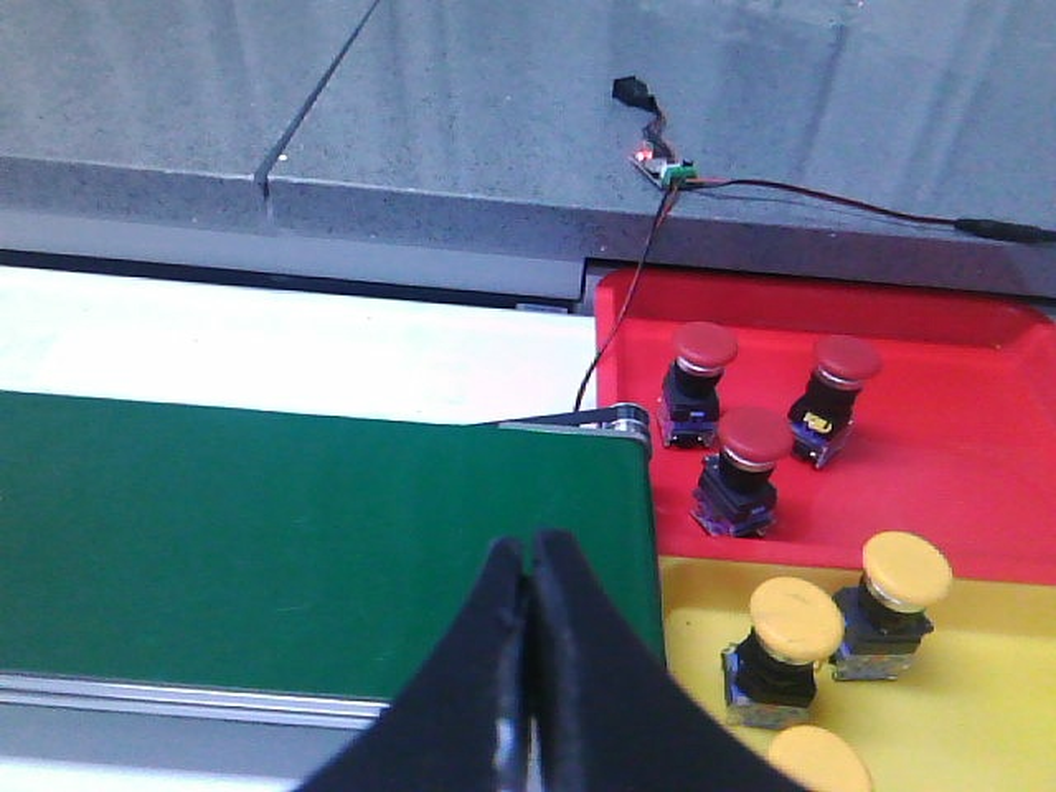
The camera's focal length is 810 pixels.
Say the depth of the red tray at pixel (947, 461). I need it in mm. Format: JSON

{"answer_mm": 510}

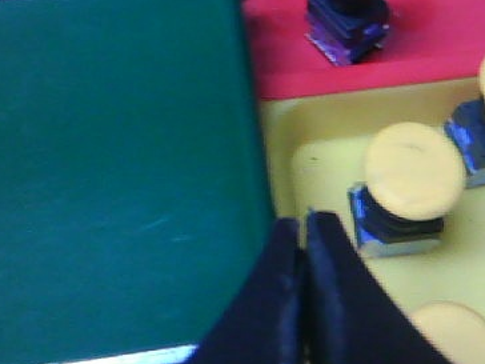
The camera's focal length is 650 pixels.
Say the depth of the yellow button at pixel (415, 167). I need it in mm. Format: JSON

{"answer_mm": 241}

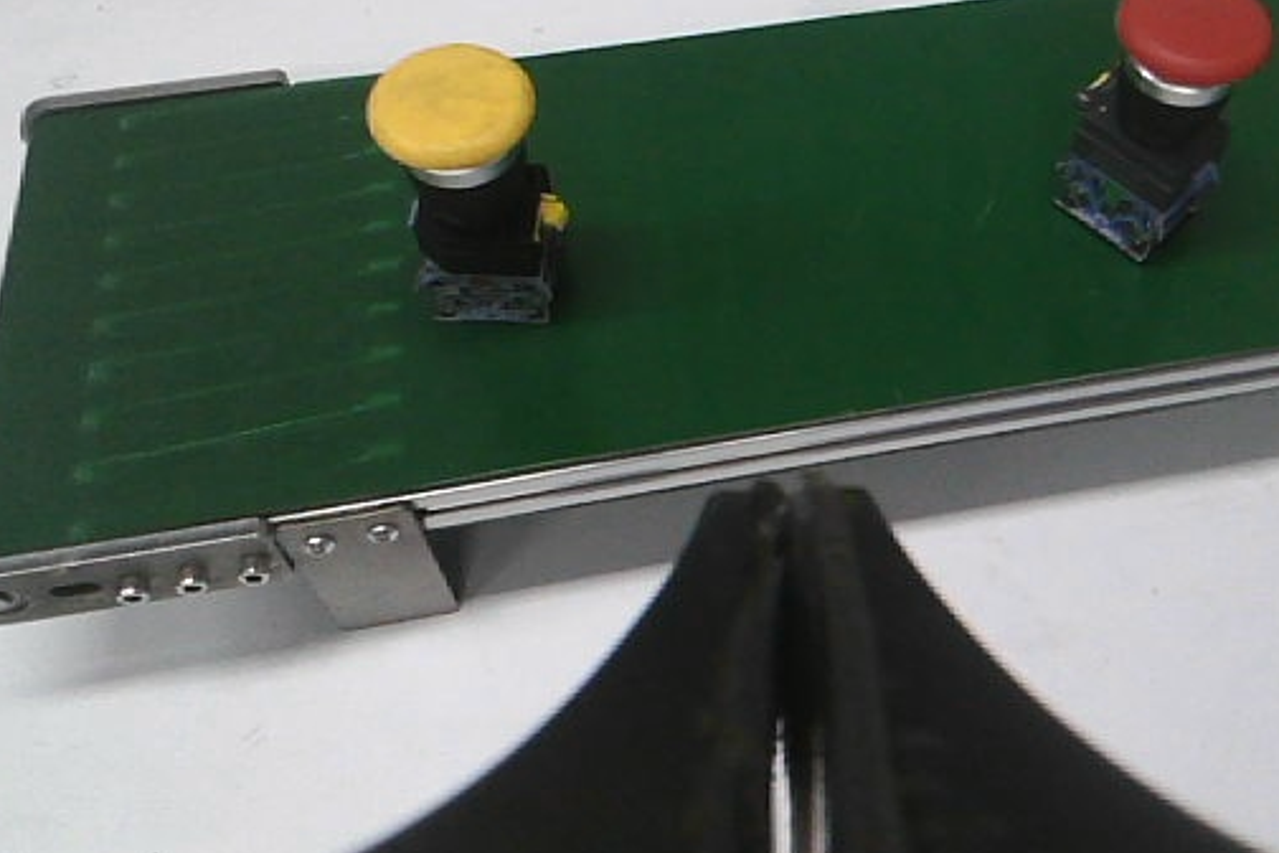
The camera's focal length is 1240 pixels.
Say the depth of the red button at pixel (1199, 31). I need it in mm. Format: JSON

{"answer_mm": 313}

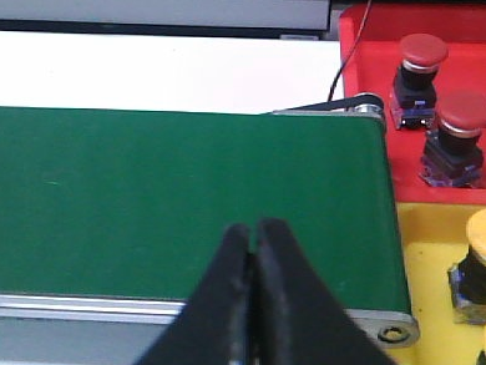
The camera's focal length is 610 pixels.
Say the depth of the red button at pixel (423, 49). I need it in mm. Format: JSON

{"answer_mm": 471}

